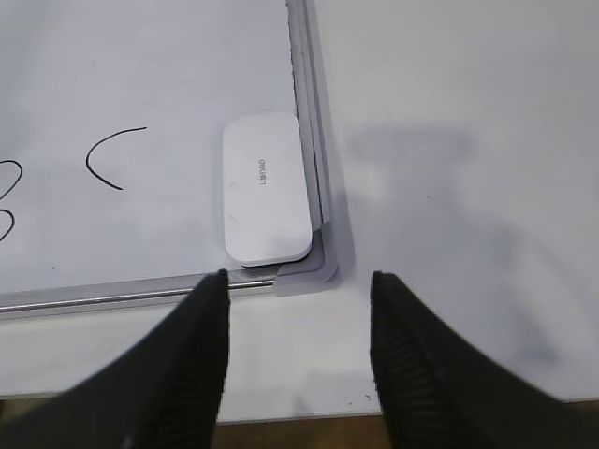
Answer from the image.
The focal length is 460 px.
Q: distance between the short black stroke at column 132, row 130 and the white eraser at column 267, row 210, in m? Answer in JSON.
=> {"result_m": 0.17}
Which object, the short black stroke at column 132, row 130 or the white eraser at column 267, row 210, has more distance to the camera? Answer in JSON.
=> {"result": "short black stroke"}
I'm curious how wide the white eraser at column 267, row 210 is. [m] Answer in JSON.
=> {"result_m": 0.06}
